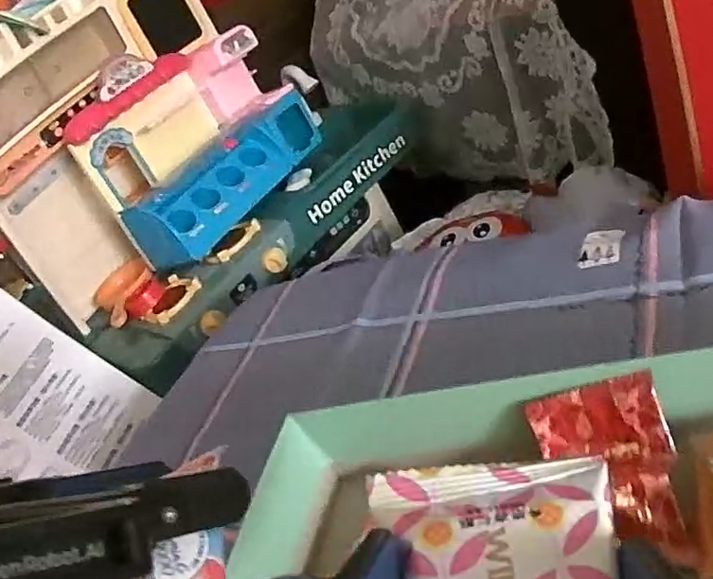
* **distance from camera to point (12, 560) (millimetres):** 142
* **point (303, 467) camera distance (millimetres):** 360
* **depth reading for point (108, 156) (millimetres):** 861
* **point (626, 530) depth estimate (millimetres):** 248
* **farther from viewpoint point (469, 552) vs point (504, 28):** point (504, 28)
